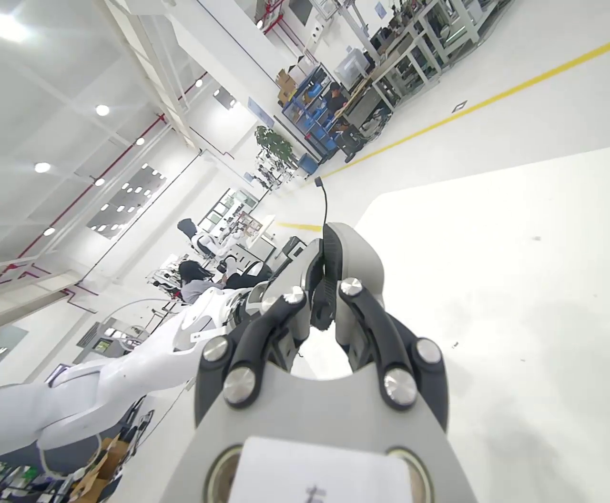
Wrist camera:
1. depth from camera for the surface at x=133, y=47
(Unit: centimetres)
about 420cm
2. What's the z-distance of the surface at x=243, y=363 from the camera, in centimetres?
about 6cm
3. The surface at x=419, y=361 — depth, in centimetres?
about 7cm
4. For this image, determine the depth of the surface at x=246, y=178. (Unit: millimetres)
about 6589mm
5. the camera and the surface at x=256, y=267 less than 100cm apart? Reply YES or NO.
NO
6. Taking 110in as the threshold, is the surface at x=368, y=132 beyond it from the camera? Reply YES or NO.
YES
